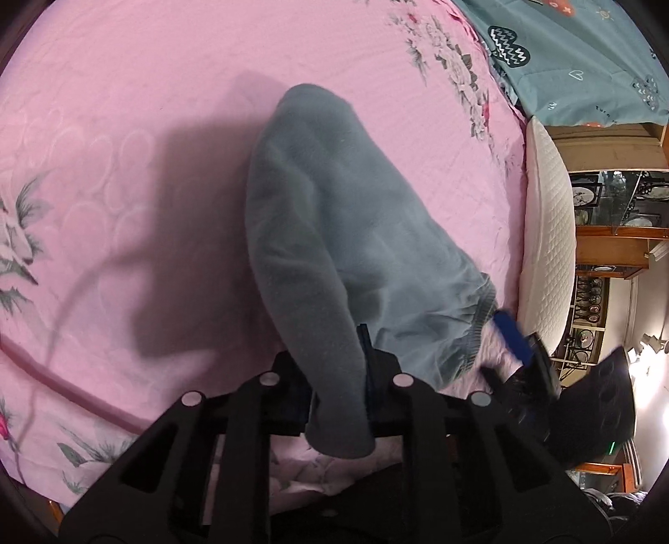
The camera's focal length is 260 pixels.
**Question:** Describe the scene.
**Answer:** A grey garment lies on a pink floral sheet, with a black gripper reaching in from the bottom of the view. A white quilted edge and a teal patterned fabric are at the upper right. Wooden furniture with shelves is visible in the background on the right.

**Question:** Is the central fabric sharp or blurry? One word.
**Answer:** Sharp

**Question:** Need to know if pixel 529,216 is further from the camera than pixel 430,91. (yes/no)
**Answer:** Yes

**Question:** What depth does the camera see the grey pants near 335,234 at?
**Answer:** Around 14.7 cm

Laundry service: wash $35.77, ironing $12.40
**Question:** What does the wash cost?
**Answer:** The wash costs $35.77.

